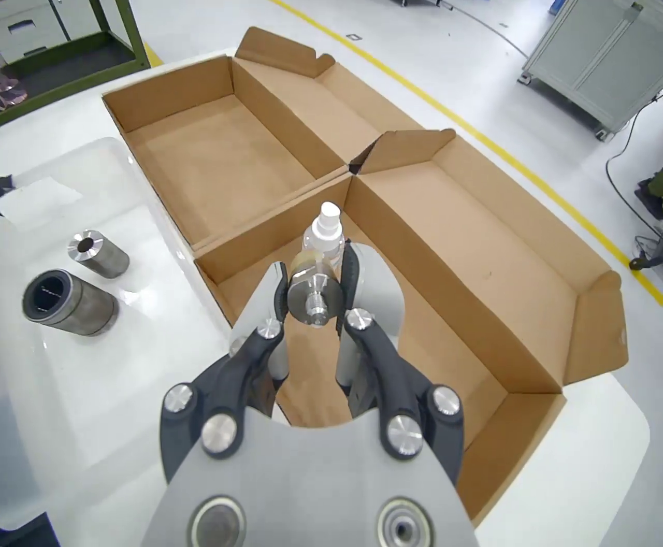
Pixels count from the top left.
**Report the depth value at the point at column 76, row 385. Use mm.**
239

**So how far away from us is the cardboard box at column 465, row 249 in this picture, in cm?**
29.2

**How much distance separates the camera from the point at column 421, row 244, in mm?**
278

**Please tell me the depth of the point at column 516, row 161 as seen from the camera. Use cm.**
147.4

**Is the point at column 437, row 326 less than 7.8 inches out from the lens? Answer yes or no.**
no

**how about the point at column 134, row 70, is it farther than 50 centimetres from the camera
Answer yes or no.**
yes

